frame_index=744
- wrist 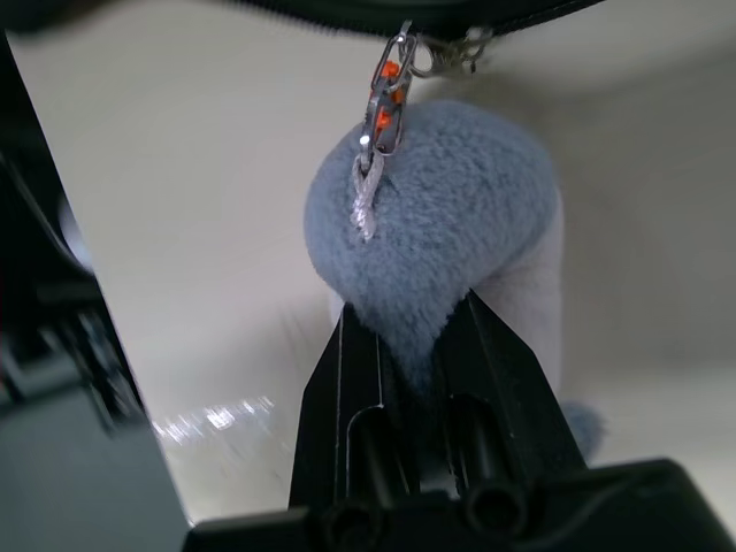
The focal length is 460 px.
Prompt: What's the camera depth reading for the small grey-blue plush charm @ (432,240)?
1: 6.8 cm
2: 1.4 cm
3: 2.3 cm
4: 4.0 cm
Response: 1: 6.8 cm

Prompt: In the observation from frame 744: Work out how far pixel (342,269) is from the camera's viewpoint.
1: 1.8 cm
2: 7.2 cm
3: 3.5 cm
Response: 2: 7.2 cm

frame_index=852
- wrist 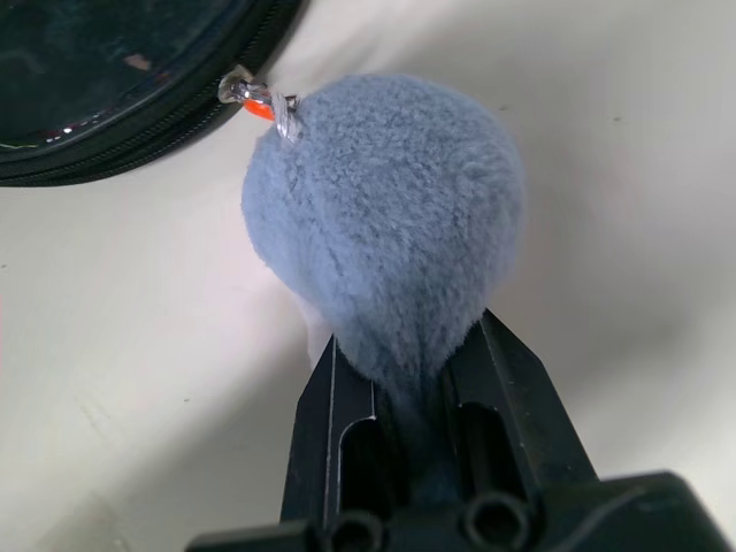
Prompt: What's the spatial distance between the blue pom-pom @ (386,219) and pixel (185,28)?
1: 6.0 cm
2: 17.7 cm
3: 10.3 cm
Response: 3: 10.3 cm

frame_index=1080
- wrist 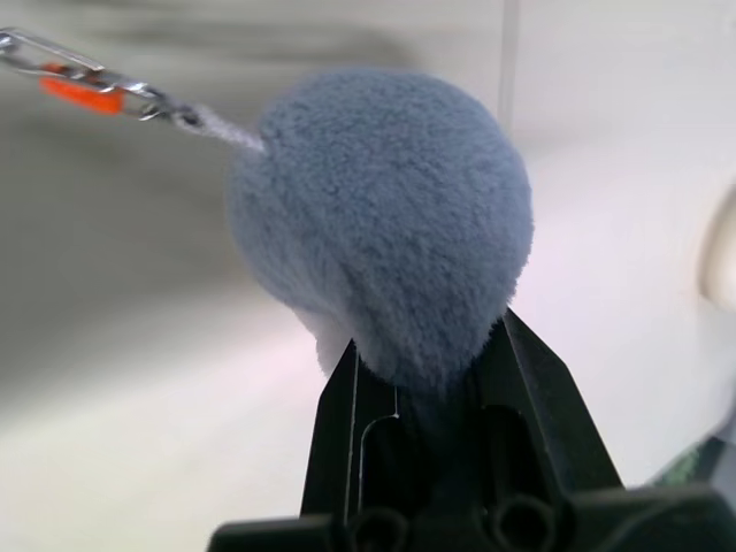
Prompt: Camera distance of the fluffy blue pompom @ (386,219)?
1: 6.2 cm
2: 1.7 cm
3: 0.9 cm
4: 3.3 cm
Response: 1: 6.2 cm

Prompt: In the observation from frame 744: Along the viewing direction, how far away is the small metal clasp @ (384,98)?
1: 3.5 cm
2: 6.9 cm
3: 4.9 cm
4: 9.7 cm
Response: 2: 6.9 cm

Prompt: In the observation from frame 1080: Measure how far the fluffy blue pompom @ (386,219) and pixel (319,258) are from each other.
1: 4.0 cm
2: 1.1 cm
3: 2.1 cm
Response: 2: 1.1 cm

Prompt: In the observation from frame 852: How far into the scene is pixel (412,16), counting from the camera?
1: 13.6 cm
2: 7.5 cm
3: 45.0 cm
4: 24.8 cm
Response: 1: 13.6 cm

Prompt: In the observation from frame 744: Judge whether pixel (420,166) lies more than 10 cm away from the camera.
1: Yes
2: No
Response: 2: No

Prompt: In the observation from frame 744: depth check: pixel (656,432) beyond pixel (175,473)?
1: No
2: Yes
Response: 1: No

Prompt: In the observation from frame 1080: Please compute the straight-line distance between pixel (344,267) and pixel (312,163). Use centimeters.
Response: 1.5 cm

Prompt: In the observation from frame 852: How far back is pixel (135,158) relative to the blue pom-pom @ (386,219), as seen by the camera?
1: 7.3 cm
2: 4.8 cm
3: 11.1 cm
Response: 1: 7.3 cm

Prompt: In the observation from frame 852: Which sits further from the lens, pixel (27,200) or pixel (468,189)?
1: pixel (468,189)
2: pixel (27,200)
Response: 2: pixel (27,200)

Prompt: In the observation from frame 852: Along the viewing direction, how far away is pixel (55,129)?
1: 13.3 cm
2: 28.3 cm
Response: 1: 13.3 cm

